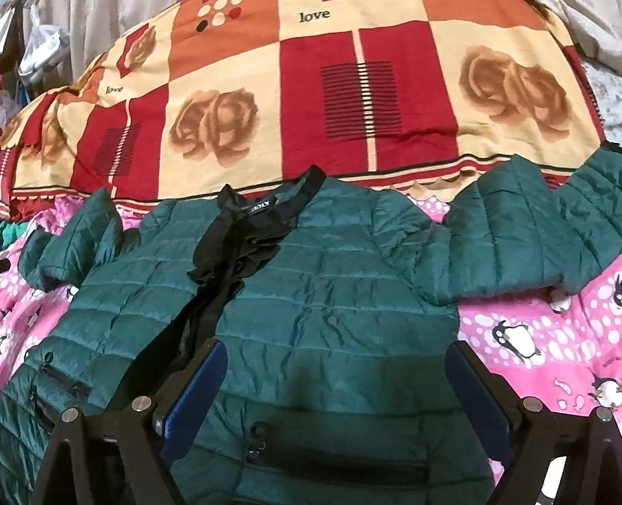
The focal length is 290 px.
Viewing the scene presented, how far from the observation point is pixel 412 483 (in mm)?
116

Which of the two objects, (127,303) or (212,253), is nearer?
(127,303)

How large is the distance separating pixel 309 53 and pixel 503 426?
0.527 meters

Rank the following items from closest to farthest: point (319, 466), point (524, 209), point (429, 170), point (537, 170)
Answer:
point (319, 466) → point (524, 209) → point (537, 170) → point (429, 170)

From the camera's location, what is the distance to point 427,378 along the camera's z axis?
0.172m

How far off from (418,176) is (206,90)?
41.8cm

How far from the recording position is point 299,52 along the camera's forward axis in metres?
0.410

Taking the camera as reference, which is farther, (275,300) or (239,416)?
(275,300)

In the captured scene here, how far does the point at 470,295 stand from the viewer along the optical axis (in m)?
0.211

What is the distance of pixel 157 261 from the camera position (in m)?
0.325

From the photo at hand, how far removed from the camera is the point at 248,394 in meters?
0.171

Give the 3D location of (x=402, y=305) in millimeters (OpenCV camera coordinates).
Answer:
(79, 45, 237)

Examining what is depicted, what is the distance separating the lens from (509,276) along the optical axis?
7.55 inches

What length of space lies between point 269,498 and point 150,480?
0.119 m

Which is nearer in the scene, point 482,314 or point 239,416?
point 239,416

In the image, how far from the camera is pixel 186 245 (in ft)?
1.169

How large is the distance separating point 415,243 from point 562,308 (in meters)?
0.199

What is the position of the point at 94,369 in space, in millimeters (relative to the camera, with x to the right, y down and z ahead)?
(-196, 100, 188)

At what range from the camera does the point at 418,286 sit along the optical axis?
249 millimetres

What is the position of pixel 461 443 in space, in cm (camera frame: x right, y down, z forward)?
(8.9, 11.6, 12.8)

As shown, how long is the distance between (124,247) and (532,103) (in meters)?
0.656

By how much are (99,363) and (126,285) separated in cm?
11.3

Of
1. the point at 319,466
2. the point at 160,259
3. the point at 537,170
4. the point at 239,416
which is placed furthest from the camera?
the point at 160,259
